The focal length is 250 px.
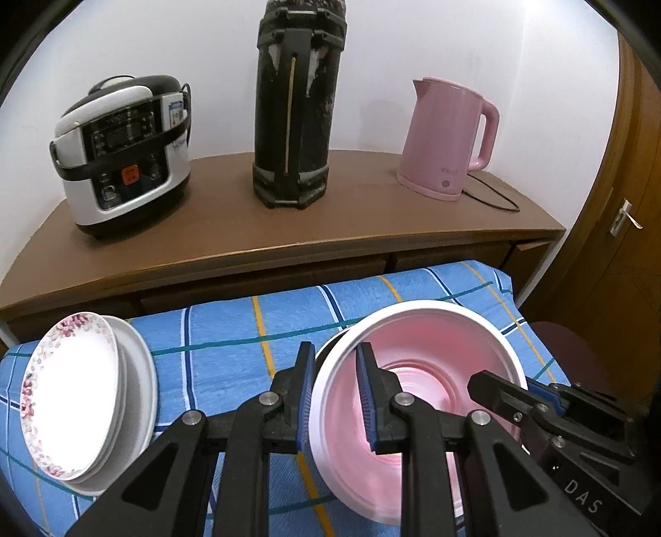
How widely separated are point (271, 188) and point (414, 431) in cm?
32.1

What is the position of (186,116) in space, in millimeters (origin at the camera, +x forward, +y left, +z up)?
(241, 195, 225)

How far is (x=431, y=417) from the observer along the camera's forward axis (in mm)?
67

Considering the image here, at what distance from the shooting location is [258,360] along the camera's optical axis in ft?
0.712

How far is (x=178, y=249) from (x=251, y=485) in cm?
26.9

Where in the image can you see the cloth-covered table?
(231,330)

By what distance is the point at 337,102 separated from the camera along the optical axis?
503mm

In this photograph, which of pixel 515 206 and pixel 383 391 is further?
pixel 515 206

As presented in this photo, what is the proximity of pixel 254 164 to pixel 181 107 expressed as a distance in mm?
145

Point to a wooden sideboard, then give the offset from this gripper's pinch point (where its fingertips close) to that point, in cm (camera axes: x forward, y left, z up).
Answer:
(289, 231), offset (16.0, 5.0, 9.7)

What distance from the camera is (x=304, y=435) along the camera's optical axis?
7.1 cm

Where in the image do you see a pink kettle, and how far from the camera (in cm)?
[446,136], 36.1 cm

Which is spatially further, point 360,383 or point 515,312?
point 515,312

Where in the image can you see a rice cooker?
(124,152)

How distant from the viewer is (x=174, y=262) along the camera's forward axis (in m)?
0.230

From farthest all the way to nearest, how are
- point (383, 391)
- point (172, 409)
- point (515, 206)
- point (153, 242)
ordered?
point (515, 206) > point (153, 242) > point (172, 409) > point (383, 391)

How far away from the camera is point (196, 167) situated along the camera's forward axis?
434mm

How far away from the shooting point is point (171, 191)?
0.904 ft

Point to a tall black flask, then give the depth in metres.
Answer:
(295, 103), 0.222 metres

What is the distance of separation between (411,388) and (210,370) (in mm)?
169

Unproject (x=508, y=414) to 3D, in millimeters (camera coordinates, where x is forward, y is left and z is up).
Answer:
(88, -84, -62)

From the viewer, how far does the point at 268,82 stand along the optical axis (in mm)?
221
